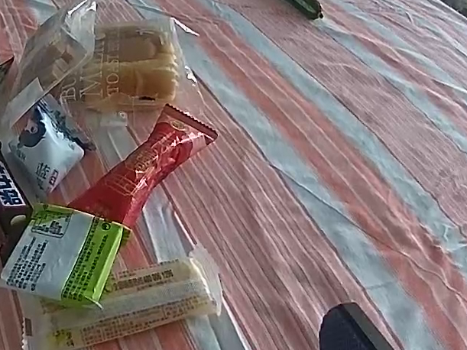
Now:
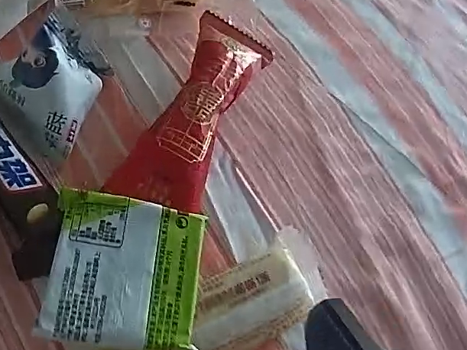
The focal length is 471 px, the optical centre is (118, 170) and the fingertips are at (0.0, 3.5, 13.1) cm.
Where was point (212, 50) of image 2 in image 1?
[162, 129]
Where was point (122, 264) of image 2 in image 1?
[61, 247]
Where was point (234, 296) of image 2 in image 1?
[142, 283]
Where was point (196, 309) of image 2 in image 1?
[105, 281]
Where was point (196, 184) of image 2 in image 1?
[127, 210]
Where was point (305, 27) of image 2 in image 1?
[262, 119]
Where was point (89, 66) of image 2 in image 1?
[75, 140]
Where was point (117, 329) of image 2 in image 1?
[46, 282]
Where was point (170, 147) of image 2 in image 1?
[112, 185]
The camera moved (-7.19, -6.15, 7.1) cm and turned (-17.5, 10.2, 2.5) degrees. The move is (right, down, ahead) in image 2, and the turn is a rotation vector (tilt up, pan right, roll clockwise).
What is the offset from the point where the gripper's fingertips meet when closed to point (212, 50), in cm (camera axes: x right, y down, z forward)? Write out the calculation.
Same point in image 1: (162, 129)
Lens distortion: small
Corrected for the turn = (162, 129) rotated by (17.5, -10.2, -2.5) degrees = (72, -25)
Shift in x = 72 - 212 = -140 px
Pixels from centre = 72 - 118 = -46 px
Depth = (focal length * move right - pixels from centre * move ahead) / shift = (471 * (-7.19) - (-46) * 7.1) / (-140) = (-3386.49 - (-326.6)) / (-140) = -3059.89 / (-140) = 21.9 cm
Right of the camera: about 4.5 cm
Down from the camera: about -5.8 cm
From the fingertips = (right, down, depth) - fingertips = (4.5, -5.8, 21.9) - (0.0, 3.5, 13.1) = (4.5, -9.3, 8.8) cm
Between the fingers? no
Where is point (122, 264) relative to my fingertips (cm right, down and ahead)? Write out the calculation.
Same point in image 1: (61, 247)
Lens distortion: small
Corrected for the turn = (61, 247) rotated by (17.5, -10.2, -2.5) degrees = (-27, 106)
Shift in y = 106 - 264 = -158 px
Pixels from centre = 106 - 170 = -64 px
Depth = (focal length * move down - pixels from centre * move ahead) / shift = (471 * (-6.15) - (-64) * 7.1) / (-158) = (-2896.65 - (-454.4)) / (-158) = -2442.25 / (-158) = 15.5 cm
Right of the camera = (x - centre x) * depth / focal length = (122 - 118) * 15.5 / 471 = 0.1 cm
Down from the camera = (y - centre y) * depth / focal length = (264 - 170) * 15.5 / 471 = 3.1 cm
From the fingertips = (right, down, depth) - fingertips = (0.1, 3.1, 15.5) - (0.0, 3.5, 13.1) = (0.1, -0.4, 2.4) cm
Between the fingers? no
